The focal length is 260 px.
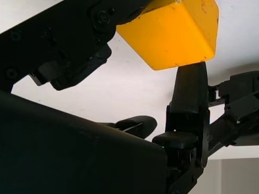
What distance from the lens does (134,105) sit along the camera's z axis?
1.734ft

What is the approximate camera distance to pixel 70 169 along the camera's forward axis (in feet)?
0.216

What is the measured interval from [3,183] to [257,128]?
0.268 meters

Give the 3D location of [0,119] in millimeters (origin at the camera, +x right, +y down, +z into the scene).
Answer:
(-26, 5, 55)

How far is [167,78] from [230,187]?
152.7 centimetres

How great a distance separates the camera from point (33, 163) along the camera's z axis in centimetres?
5.9

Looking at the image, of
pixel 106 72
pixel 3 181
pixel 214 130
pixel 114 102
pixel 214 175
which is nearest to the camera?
pixel 3 181

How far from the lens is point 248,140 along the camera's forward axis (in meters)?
0.276

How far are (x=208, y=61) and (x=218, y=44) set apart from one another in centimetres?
4.0

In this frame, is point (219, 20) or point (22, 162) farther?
point (219, 20)

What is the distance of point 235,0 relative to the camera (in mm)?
235

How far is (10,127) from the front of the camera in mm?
56

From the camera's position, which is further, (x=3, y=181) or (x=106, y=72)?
(x=106, y=72)

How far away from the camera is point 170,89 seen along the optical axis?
43.3 cm

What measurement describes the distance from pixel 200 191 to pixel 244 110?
54.01 inches

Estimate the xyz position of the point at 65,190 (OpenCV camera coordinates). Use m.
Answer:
(-0.015, 0.023, 0.065)

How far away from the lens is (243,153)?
2.265 ft
